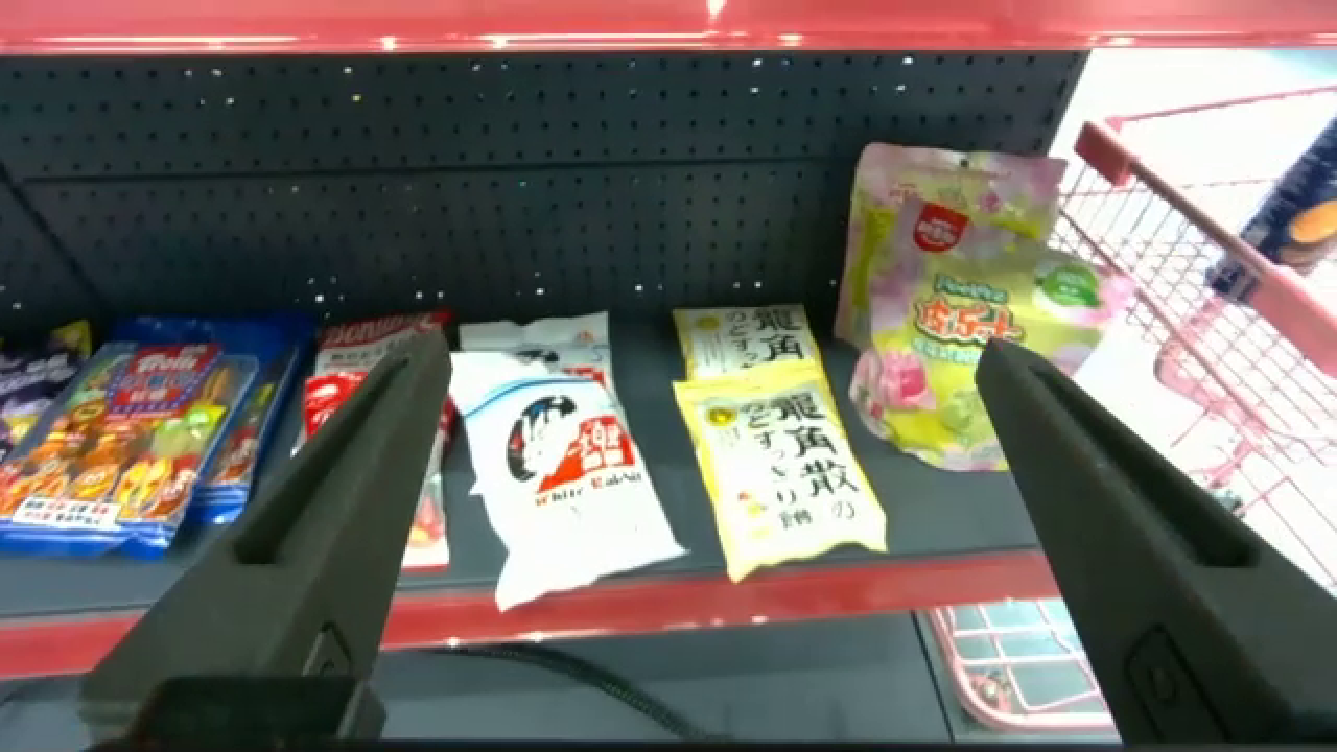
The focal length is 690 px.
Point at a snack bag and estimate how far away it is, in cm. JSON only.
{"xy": [786, 483], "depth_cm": 52.6}
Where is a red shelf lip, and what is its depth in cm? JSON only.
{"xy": [49, 646], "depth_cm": 48.6}
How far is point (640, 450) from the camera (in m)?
0.567
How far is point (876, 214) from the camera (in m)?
0.564
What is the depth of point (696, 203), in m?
0.598
